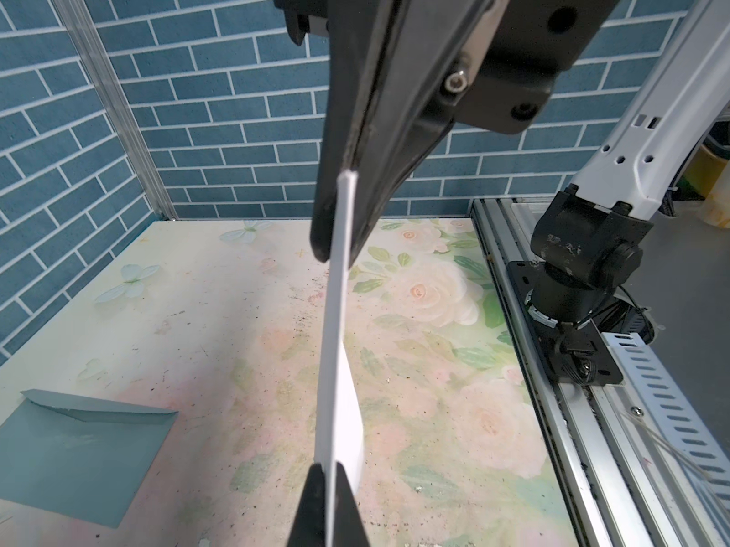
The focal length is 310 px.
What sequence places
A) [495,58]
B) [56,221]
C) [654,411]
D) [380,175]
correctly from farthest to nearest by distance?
[56,221] → [654,411] → [495,58] → [380,175]

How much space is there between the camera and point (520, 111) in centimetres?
12.1

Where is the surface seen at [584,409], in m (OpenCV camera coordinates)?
(0.226, 0.135, 0.345)

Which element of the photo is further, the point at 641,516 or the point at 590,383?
the point at 590,383

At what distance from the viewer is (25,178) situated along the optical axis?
43.6 centimetres

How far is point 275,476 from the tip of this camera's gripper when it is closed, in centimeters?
24.3

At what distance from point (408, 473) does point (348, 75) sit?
1.028 feet

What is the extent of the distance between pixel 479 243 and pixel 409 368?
293 millimetres

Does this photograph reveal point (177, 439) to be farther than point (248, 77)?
No

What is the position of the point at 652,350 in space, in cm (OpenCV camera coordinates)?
(33.0, 8.6, 40.2)

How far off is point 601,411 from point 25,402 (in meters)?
0.683

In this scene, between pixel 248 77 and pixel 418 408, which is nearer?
pixel 418 408

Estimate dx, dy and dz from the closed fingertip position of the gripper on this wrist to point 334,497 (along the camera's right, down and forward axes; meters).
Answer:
(0.006, -0.006, -0.017)

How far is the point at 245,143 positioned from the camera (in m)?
0.643

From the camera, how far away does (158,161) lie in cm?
67.1

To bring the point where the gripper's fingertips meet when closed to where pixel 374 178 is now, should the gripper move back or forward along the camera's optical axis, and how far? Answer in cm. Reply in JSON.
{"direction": "back", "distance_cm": 1.7}

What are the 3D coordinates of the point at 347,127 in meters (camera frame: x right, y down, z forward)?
(-0.005, -0.029, 0.070)

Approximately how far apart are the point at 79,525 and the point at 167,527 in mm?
91

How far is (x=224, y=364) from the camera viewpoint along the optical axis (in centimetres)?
38.0

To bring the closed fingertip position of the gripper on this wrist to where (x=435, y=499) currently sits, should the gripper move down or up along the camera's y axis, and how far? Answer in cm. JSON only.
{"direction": "down", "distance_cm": 13.3}

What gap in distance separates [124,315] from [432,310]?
0.487m

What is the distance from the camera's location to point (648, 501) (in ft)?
0.930

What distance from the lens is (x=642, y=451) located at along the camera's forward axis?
31.3 cm

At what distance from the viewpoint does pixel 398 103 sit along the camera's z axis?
0.227 feet

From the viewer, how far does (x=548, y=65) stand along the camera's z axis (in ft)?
0.366

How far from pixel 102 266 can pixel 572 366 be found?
0.804 m

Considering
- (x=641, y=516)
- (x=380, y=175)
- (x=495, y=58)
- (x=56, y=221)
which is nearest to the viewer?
(x=380, y=175)
